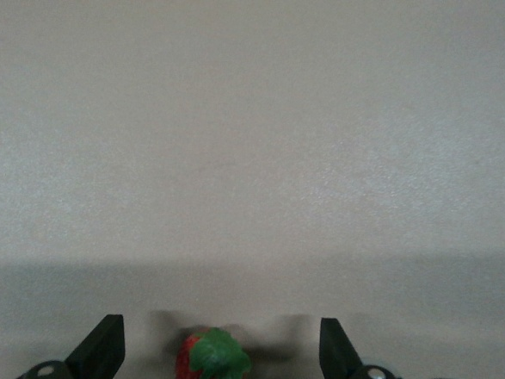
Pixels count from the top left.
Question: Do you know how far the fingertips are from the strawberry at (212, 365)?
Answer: Around 3.0 centimetres.

